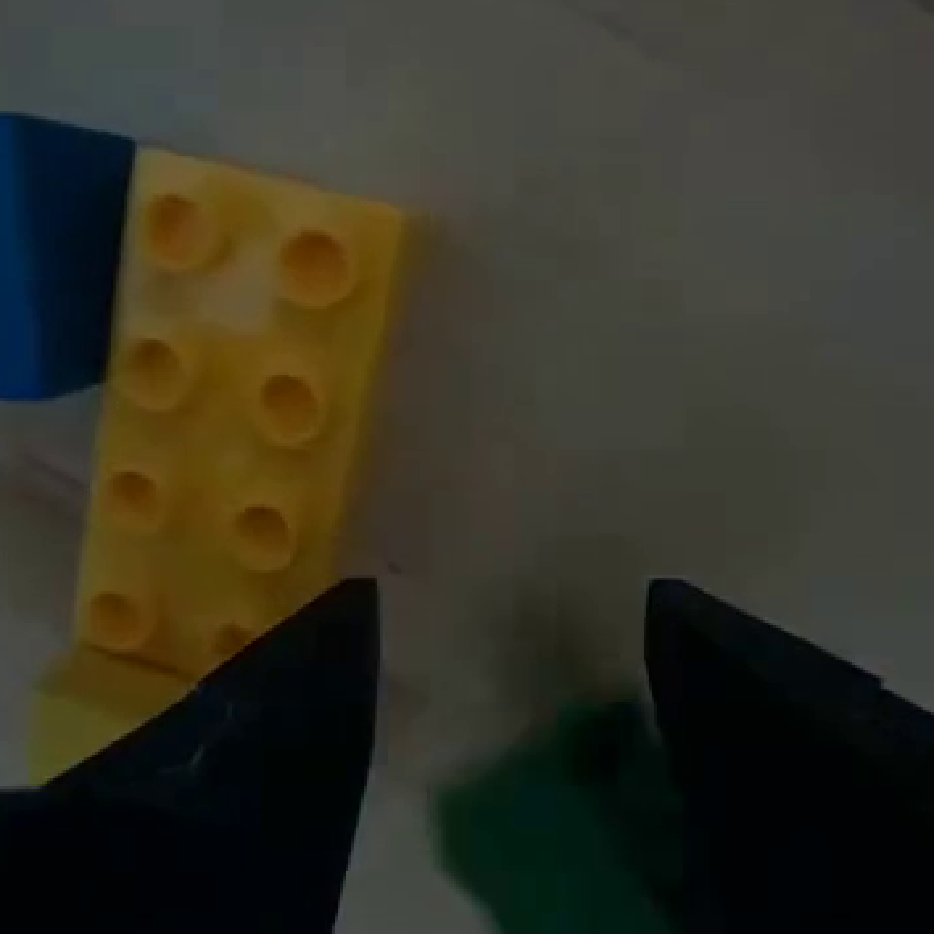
**Question:** Would a robot be mistaken if it reported that the green brick seen at (563, 787) appears right of the long yellow brick seen at (233, 434) in the camera image?
**Answer:** No.

**Question:** Panning which way, left or right, would bring the long yellow brick seen at (233, 434) through the centre of the view before it exits?
**Answer:** Left.

**Question:** If a horizontal line swept up the image from its bottom edge, which would it touch first, the green brick seen at (563, 787) or the long yellow brick seen at (233, 434)?
**Answer:** The green brick.

